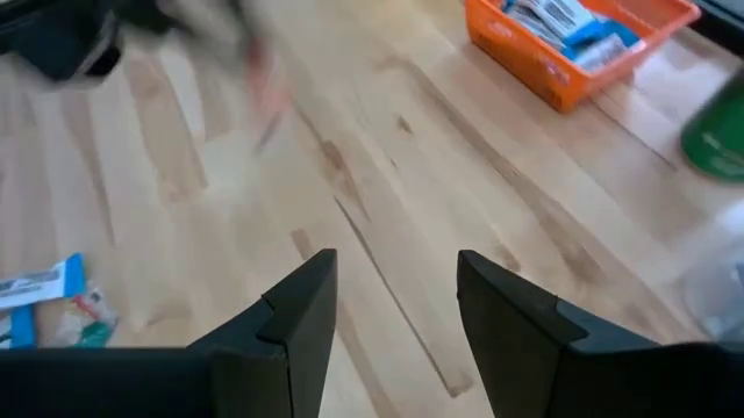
fingertips to the orange basket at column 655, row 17, full move in tool frame pls
Give it in centimeters.

Right 21.6 cm, then up 9.2 cm, then forward 23.9 cm

